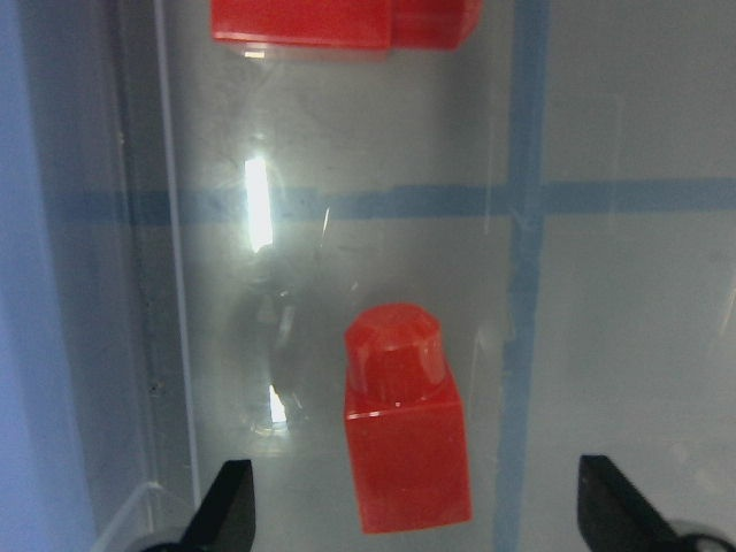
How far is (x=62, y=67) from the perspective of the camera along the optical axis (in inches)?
4.96

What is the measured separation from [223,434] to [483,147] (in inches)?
4.85

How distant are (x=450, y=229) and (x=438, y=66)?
4.6 centimetres

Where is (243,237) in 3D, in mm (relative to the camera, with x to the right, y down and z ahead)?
(-38, -12, 158)

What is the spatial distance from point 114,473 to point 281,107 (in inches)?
4.71

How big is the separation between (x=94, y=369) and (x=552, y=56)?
0.501 feet

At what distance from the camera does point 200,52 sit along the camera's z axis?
0.467ft

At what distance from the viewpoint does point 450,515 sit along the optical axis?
0.475 feet

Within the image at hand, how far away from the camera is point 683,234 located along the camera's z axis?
0.535 ft

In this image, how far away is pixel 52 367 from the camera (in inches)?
5.62

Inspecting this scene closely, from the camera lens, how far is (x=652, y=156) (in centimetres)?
15.6

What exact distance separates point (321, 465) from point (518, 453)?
0.223 ft

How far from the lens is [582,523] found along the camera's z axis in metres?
0.144

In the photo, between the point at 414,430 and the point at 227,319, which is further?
the point at 227,319

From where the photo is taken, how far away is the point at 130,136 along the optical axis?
5.81 inches

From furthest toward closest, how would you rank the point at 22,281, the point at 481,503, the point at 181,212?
the point at 481,503
the point at 181,212
the point at 22,281

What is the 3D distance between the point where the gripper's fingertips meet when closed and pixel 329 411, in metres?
0.034

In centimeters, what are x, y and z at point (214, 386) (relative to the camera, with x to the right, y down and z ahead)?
(-5.0, 3.5, 17.2)

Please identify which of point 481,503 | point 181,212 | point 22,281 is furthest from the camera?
point 481,503

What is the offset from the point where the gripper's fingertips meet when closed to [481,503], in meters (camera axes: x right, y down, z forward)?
(0.027, 0.023, 0.029)

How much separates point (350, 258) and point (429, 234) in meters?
0.025

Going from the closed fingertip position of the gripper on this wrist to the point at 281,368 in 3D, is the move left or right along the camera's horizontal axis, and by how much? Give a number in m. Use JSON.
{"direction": "left", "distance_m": 0.041}

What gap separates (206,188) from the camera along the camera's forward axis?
0.503 ft

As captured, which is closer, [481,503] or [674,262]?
[674,262]

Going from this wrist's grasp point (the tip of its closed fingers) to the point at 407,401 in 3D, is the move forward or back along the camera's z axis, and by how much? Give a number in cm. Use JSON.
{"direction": "back", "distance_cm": 2.1}

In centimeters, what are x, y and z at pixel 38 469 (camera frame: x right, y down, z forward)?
(-9.8, 5.6, 15.6)

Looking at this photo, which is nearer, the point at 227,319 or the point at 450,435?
the point at 450,435
